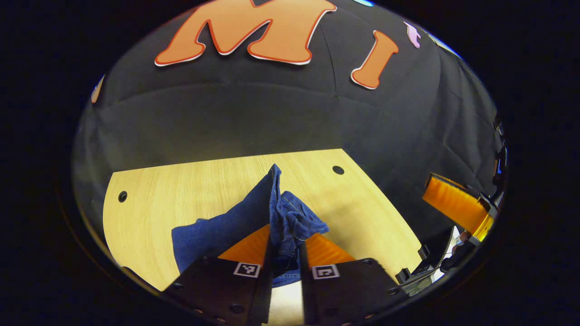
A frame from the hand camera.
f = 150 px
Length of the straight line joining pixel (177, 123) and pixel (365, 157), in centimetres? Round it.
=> 91
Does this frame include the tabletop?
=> yes
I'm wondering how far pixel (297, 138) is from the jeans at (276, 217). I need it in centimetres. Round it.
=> 41
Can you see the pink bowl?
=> no
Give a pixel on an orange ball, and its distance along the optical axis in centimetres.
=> not in this picture
